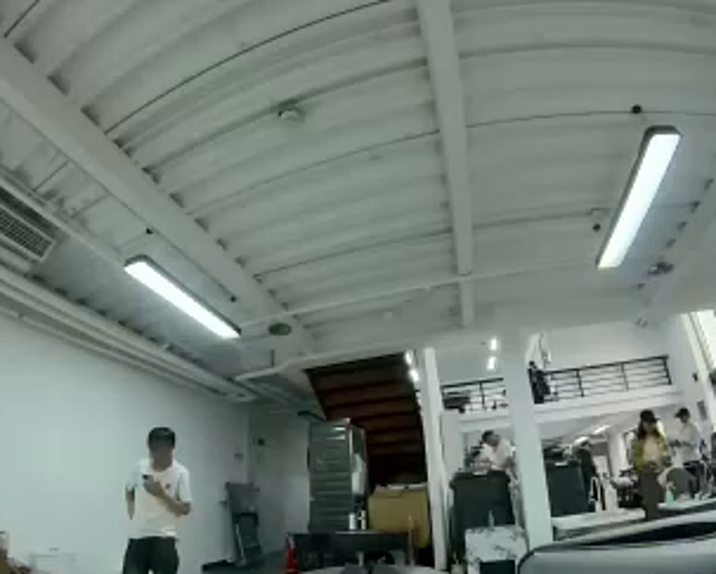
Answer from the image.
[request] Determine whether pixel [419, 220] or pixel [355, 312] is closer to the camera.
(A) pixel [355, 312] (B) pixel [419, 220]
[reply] B
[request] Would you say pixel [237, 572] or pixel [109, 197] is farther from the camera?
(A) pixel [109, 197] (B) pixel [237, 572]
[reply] B
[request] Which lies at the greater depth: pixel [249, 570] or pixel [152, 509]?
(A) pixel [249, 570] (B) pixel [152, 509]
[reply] A
